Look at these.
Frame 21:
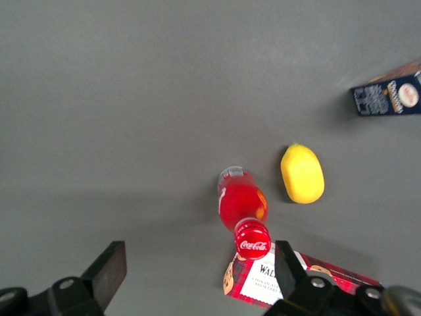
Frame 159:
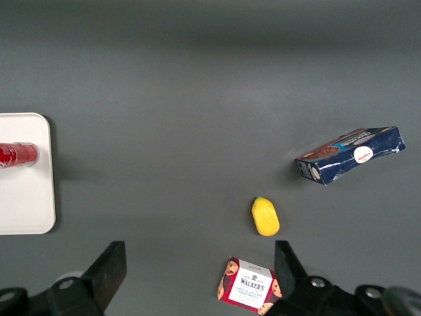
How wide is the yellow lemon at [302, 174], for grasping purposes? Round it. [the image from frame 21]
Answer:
My estimate is 5 centimeters.
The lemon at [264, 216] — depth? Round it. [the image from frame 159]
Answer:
Maybe 52 centimeters.
